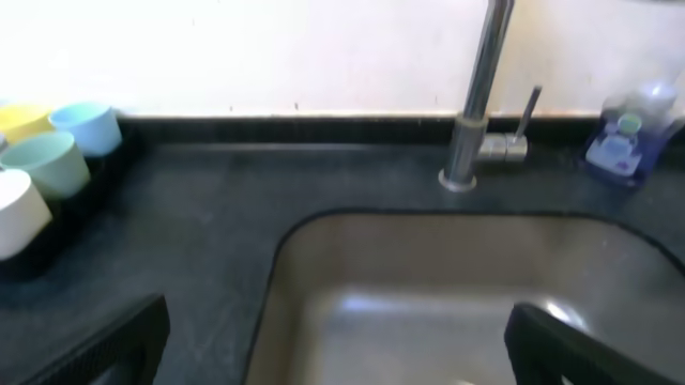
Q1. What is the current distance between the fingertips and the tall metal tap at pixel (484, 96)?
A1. 34 cm.

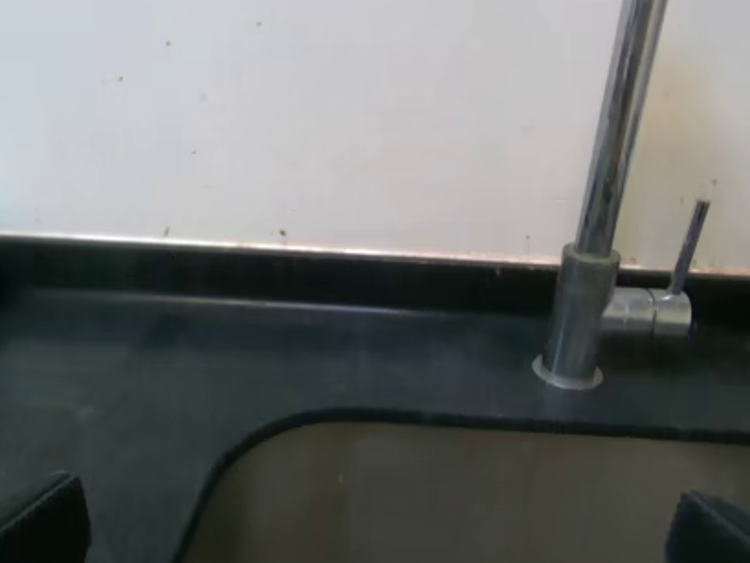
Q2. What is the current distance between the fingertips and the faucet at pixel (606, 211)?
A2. 31 cm.

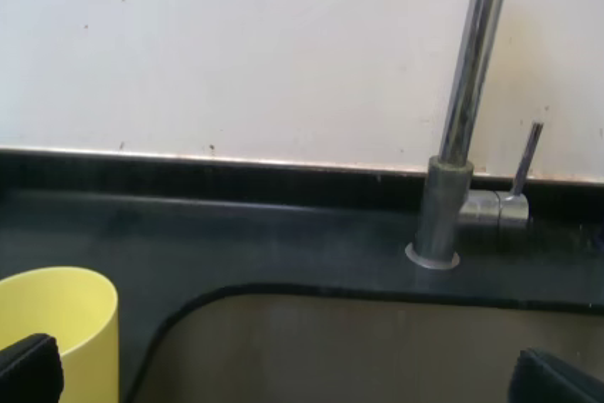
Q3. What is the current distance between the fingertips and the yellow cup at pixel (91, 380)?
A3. 16 cm.

